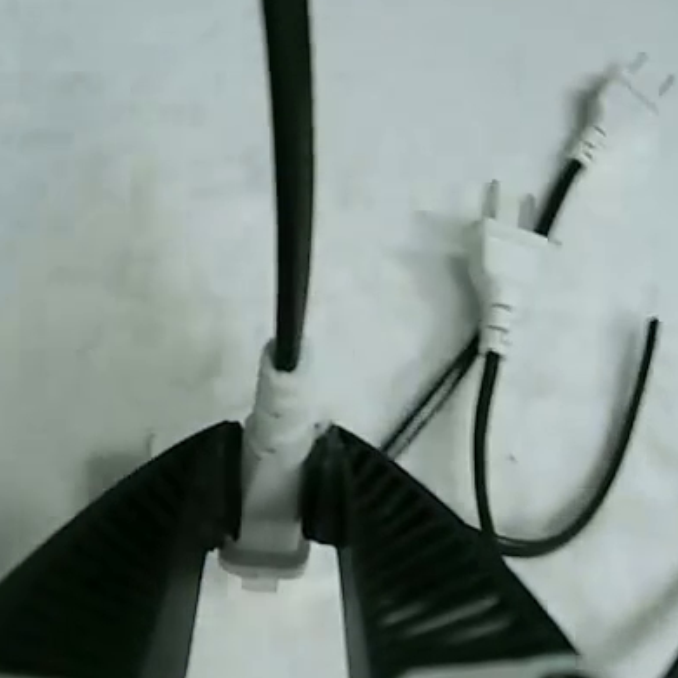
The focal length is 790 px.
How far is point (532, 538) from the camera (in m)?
0.207
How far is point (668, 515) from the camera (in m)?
0.216
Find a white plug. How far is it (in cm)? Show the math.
Position in the image: (628, 101)
Endpoints: (593, 96), (641, 130)
Span in the image = √((641 − 593)² + (130 − 96)²) = 59 px
Real span ≈ 2.1 cm
Depth = focal length × real span / span in the image = 790 × 2.1 / 59 = 28.1 cm
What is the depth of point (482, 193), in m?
0.261
